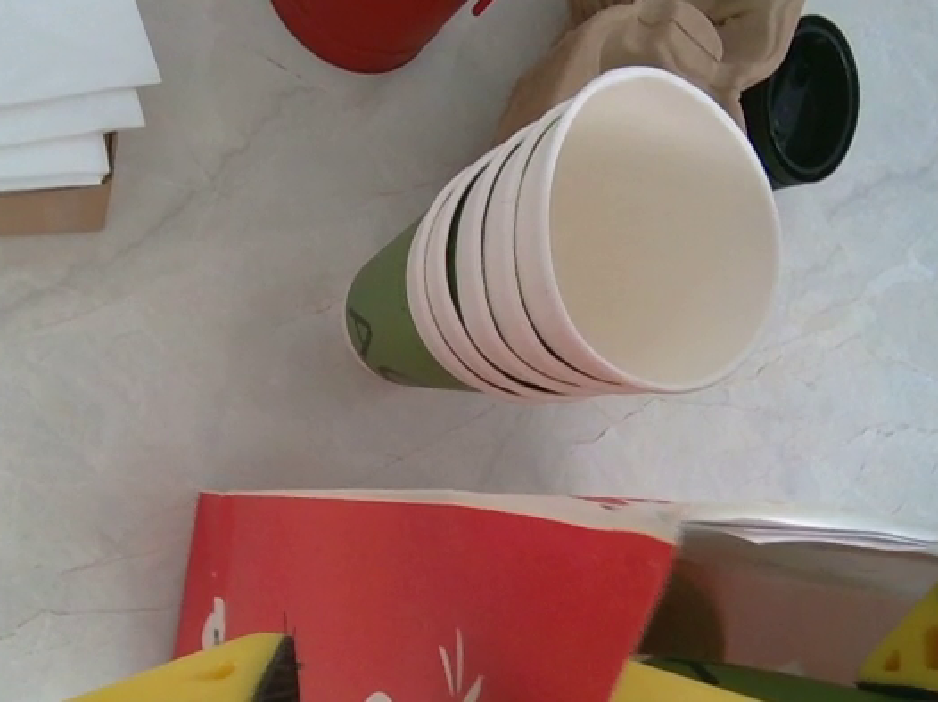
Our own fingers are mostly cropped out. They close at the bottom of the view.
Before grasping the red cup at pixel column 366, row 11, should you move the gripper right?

no

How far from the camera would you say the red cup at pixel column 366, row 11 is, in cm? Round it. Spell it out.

twenty-nine centimetres

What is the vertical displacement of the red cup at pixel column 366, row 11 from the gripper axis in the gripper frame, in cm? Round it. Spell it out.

nine centimetres up

